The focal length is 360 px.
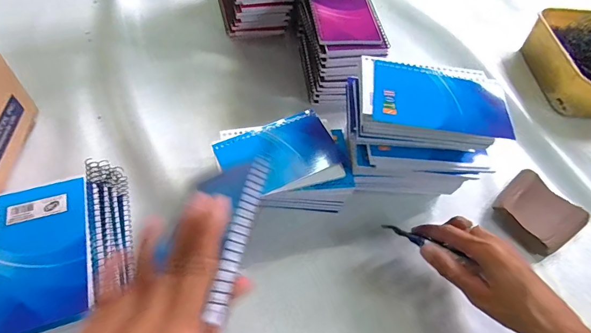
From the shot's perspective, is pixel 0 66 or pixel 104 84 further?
pixel 104 84

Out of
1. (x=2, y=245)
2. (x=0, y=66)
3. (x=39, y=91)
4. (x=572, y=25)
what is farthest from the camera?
(x=572, y=25)

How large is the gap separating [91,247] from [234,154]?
0.530 feet

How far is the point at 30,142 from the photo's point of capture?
0.44 meters

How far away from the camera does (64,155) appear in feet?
1.44

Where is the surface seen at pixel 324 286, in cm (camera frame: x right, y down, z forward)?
(3.1, 12.6, 38.8)

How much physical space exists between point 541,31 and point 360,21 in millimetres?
328

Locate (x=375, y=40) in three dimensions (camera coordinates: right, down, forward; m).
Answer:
(0.103, -0.163, 0.467)

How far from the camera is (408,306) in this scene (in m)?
0.39

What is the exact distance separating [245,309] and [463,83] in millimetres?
312

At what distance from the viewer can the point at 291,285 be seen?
0.38 metres

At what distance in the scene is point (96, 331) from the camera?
185 millimetres

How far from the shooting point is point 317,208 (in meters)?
0.41

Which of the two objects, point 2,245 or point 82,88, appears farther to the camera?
point 82,88

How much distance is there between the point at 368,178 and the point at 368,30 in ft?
0.67

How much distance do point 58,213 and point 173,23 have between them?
39.7cm

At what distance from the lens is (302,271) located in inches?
15.29

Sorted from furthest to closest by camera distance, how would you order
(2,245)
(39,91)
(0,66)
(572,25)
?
(572,25), (39,91), (0,66), (2,245)

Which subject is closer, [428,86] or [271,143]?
[428,86]

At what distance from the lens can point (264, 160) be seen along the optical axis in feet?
1.30

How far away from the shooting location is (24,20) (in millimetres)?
577

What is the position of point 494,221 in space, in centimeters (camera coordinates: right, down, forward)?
(24.3, 6.7, 45.2)

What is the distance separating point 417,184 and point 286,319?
8.04 inches
